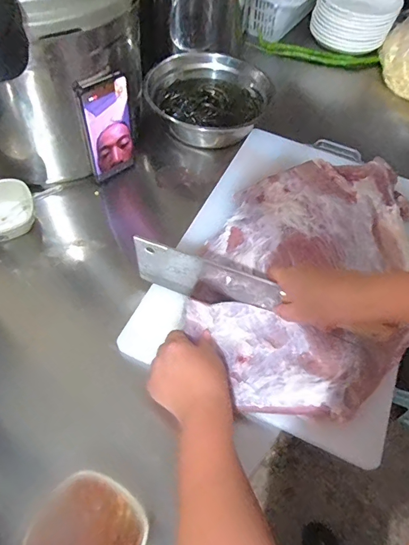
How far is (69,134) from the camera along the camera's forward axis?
1.976ft

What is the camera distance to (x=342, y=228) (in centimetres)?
49.8

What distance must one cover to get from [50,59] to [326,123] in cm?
61.8

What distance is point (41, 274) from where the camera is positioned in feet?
2.563

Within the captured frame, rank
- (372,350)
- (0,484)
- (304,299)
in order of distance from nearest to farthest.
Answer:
(304,299)
(372,350)
(0,484)

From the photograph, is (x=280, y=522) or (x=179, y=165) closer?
(x=179, y=165)

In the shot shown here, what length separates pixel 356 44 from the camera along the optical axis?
0.828 m

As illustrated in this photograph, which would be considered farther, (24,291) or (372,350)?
(24,291)

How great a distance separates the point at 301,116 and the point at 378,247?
0.535 m

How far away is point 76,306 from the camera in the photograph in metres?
0.829

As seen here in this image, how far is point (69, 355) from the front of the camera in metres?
0.833

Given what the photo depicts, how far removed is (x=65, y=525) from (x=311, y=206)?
448mm

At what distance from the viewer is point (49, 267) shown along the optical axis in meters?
0.785

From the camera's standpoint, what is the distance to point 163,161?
0.795 m

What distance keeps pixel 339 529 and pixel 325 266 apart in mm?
962

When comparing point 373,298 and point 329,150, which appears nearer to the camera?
point 373,298

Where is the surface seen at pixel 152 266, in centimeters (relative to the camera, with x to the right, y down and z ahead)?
(-6.4, -0.7, 48.7)

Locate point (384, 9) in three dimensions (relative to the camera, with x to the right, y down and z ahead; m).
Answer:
(0.353, -0.517, 0.769)

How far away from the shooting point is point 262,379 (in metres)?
0.432

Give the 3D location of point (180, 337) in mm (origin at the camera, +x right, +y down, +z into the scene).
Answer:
(-26, 71, 431)

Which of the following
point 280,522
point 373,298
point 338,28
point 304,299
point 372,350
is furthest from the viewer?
point 280,522

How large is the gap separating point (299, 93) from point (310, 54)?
0.263ft

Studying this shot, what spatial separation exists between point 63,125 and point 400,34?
0.696m
